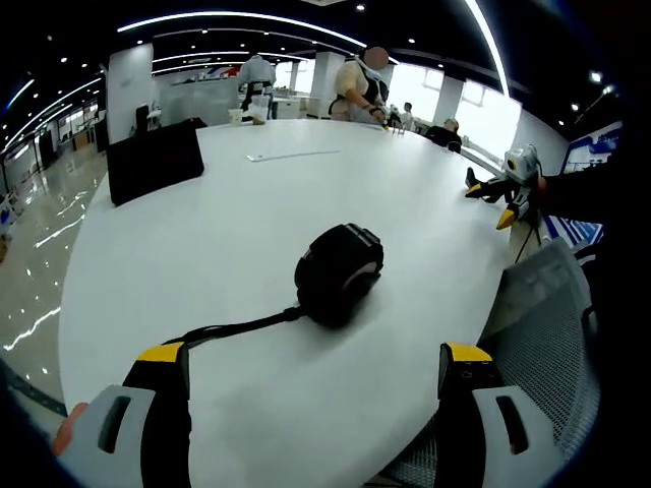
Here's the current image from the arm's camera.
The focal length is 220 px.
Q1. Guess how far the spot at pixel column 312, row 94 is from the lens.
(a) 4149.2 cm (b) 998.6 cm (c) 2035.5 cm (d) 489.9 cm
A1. d

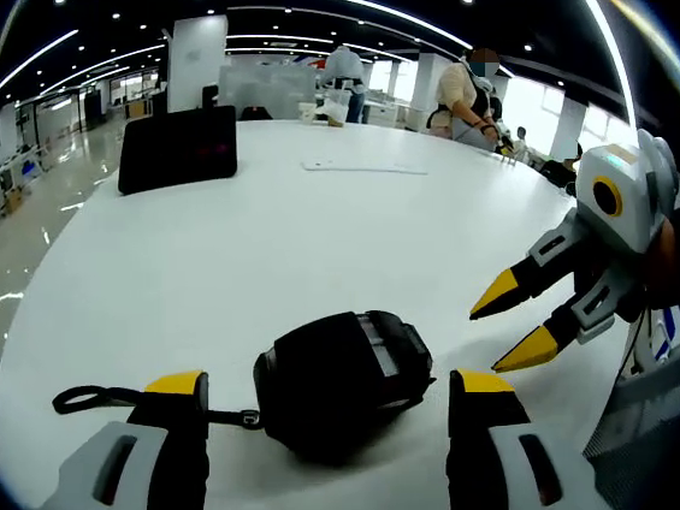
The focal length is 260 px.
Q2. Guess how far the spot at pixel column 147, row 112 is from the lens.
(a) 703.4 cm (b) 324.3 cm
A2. b

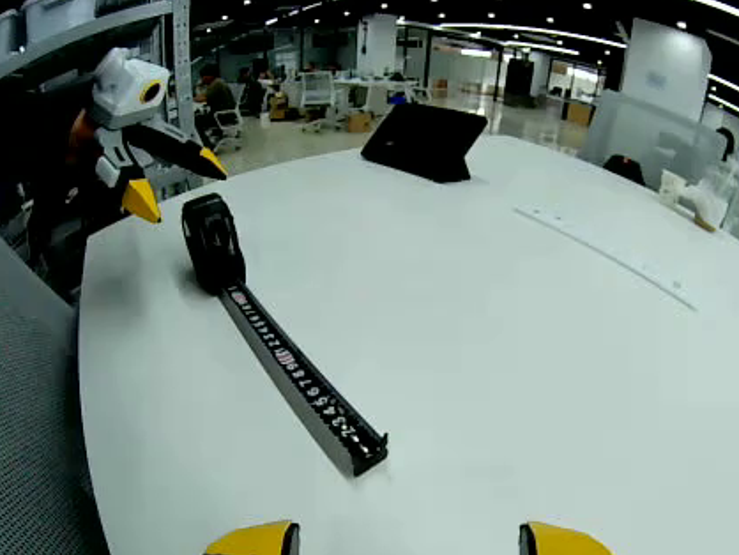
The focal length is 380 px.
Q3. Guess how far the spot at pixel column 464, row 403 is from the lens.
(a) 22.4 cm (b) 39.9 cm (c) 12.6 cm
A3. a

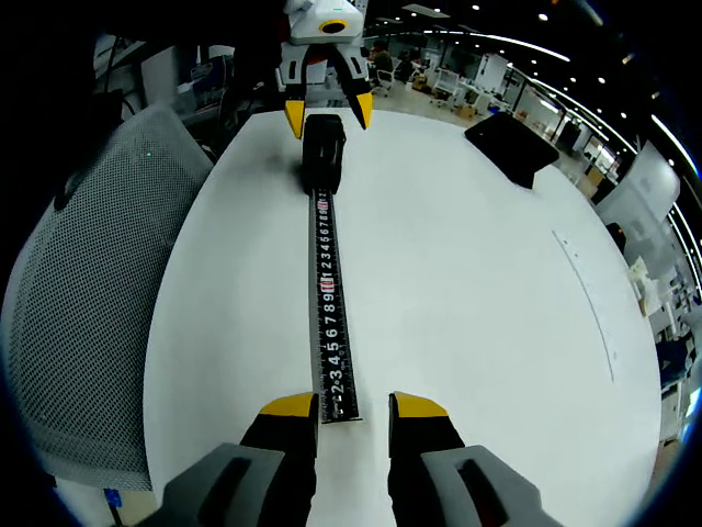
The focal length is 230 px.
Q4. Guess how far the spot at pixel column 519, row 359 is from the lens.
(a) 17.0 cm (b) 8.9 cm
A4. a

